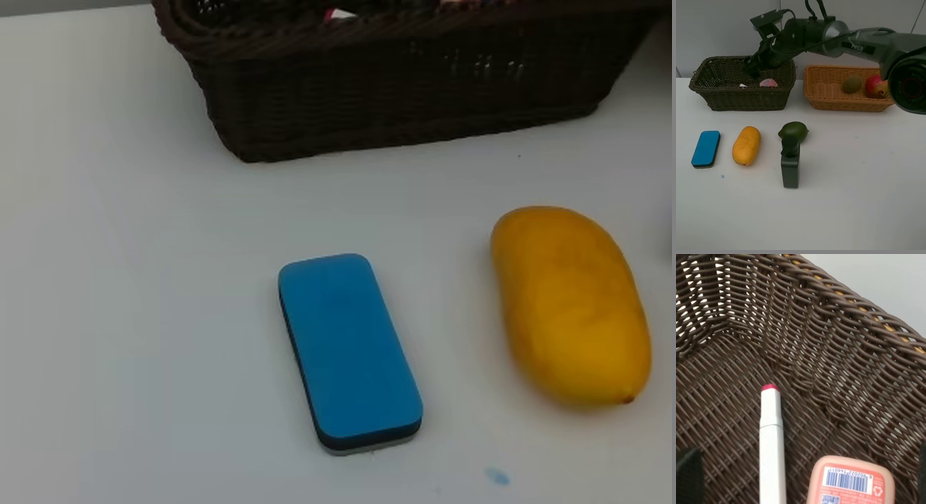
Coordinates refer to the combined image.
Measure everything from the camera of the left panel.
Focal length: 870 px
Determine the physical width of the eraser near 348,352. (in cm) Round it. 5 centimetres
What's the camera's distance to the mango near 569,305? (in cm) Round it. 39 centimetres
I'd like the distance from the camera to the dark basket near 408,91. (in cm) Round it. 49 centimetres
